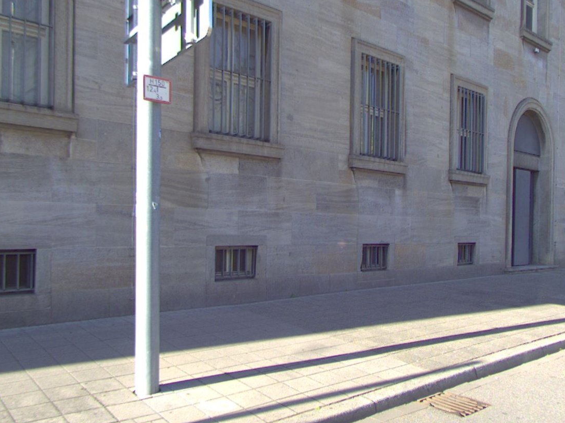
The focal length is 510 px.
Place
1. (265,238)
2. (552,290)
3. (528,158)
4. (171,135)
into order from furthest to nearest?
1. (528,158)
2. (552,290)
3. (265,238)
4. (171,135)

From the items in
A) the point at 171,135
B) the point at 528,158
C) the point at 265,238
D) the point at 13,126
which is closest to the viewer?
the point at 13,126

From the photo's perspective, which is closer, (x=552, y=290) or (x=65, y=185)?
(x=65, y=185)

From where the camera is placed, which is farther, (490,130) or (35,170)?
(490,130)

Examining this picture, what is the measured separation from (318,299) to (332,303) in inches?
14.4

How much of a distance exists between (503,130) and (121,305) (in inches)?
423

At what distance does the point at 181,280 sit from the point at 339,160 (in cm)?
376

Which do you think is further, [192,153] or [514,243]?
[514,243]

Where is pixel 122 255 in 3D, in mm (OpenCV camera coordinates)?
(-2122, 572, 6891)

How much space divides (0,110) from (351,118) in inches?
234

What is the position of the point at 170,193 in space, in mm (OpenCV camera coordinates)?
(-1604, -241, 7470)

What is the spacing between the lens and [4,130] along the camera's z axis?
615 centimetres

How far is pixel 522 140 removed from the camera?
14.5 meters

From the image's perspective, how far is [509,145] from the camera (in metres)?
13.6

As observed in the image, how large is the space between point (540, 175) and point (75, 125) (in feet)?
45.0

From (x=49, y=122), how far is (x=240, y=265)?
3.51 meters

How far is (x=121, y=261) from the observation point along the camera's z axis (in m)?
7.01

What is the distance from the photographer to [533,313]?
800 centimetres

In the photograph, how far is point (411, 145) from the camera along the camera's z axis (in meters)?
11.0

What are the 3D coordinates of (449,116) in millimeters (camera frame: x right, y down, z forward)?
(3896, -2112, 11880)

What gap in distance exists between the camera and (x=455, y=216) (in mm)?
11961

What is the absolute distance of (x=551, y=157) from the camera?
1523 centimetres

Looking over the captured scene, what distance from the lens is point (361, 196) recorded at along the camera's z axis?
9986mm
